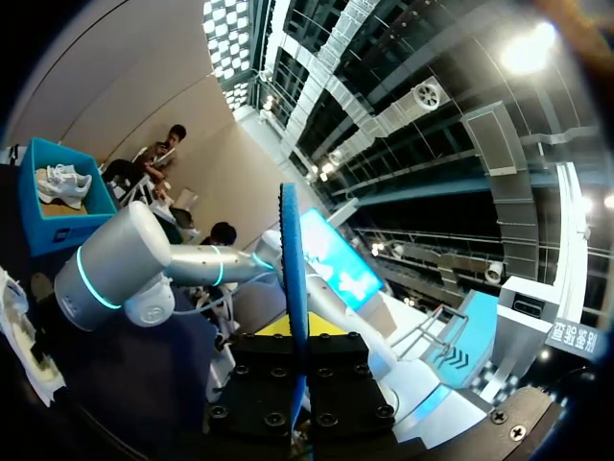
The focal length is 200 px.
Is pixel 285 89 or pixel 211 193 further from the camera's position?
pixel 285 89

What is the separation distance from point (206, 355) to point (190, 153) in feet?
7.385

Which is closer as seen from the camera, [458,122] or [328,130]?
[458,122]

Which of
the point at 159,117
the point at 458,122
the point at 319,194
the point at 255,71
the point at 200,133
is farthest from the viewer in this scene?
the point at 319,194

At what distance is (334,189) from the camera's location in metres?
7.891

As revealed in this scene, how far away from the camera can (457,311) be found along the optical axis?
1.350m

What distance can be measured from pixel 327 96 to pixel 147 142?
4.647 m

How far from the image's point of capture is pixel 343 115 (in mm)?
4761

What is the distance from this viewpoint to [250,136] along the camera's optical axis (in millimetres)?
2212

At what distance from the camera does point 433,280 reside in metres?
5.828

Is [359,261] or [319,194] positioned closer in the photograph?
[359,261]

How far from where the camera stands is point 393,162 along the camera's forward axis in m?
4.808

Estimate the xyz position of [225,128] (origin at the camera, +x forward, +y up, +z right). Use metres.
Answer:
(2.158, 1.339, -0.992)

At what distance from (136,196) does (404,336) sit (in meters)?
2.546

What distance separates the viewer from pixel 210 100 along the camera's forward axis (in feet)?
5.903

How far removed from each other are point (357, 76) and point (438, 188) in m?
3.127

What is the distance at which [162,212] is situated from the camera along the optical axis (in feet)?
4.486

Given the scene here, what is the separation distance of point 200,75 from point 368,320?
11.427 ft

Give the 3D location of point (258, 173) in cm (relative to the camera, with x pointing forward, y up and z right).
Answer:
(218.1, 69.7, -52.5)

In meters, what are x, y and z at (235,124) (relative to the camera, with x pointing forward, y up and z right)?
(2.190, 1.399, -0.879)

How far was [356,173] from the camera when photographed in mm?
6332

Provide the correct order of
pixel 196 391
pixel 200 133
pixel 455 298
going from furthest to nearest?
pixel 455 298 → pixel 200 133 → pixel 196 391

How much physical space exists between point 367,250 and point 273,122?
6.158 meters
